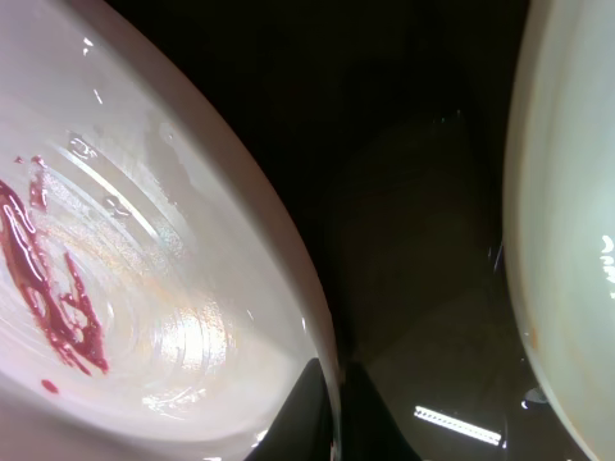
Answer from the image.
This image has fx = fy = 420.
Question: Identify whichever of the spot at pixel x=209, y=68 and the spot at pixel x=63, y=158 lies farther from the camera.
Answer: The spot at pixel x=63, y=158

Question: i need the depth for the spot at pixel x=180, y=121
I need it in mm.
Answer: About 77 millimetres

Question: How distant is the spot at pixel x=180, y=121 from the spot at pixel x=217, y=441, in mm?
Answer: About 101 millimetres

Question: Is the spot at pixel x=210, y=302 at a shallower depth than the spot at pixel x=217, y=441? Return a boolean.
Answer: True

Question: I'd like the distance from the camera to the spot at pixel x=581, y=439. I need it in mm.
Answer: About 87 millimetres

